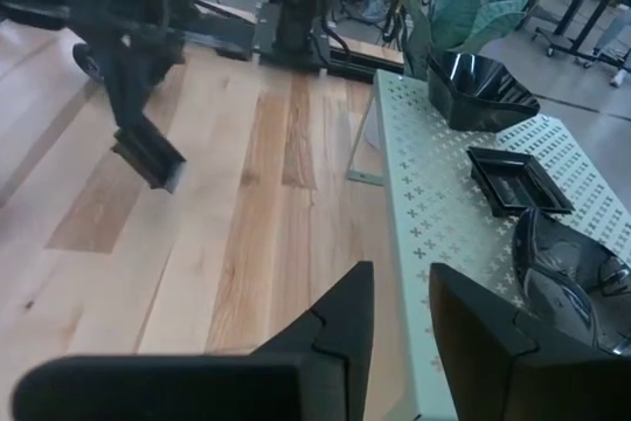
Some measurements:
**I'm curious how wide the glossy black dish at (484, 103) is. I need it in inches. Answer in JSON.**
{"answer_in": 3.5}

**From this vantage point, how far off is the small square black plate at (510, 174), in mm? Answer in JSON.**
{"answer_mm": 293}

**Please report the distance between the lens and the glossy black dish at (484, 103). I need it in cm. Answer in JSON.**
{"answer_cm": 30.3}

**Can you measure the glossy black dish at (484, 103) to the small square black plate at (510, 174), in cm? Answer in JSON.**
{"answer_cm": 6.1}

